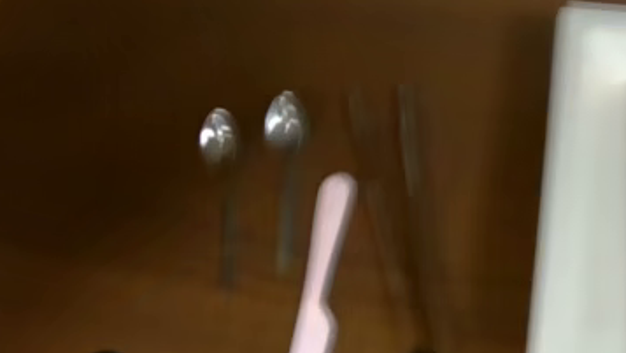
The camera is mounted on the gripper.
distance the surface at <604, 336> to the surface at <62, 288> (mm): 369
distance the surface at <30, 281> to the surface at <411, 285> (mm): 275
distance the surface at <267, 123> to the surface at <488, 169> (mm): 174
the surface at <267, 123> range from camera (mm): 455
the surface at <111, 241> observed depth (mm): 446
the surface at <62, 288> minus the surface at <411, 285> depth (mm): 66
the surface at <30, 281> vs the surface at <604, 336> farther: surface at <30, 281>
